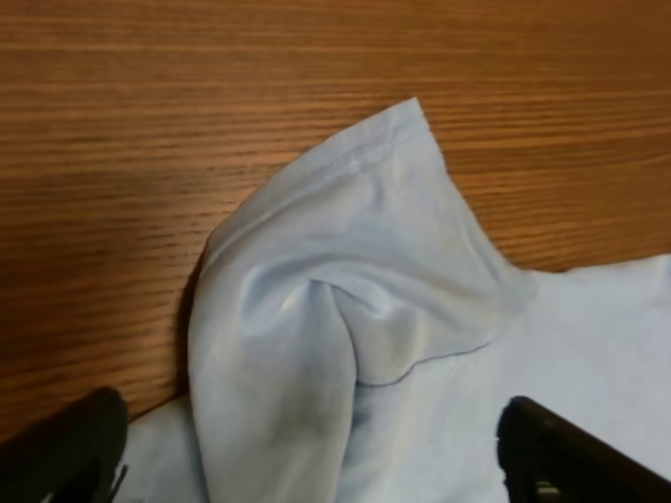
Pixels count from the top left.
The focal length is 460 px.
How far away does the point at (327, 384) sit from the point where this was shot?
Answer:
0.17 meters
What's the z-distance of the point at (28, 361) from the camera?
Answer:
0.14 meters
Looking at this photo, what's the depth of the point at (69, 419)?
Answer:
0.07 meters
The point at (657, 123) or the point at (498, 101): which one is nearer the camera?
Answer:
the point at (498, 101)
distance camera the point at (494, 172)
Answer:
0.21 meters
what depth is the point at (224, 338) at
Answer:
0.16 meters
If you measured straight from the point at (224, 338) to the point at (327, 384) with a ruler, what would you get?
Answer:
0.04 meters
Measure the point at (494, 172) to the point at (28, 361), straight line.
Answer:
0.20 meters
